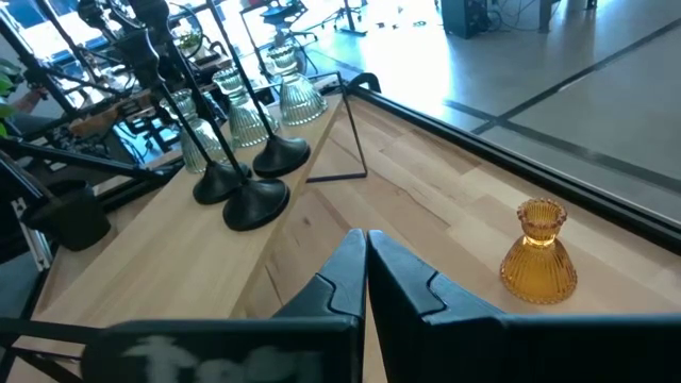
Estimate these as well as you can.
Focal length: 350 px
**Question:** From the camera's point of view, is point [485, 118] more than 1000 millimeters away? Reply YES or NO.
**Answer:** YES

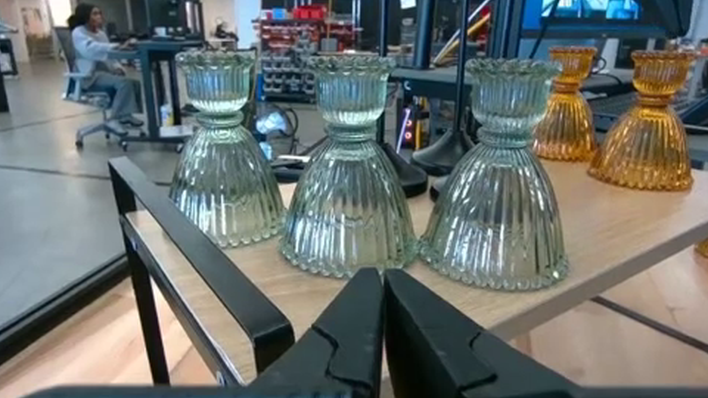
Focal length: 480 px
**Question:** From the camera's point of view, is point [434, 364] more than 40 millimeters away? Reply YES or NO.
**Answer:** YES

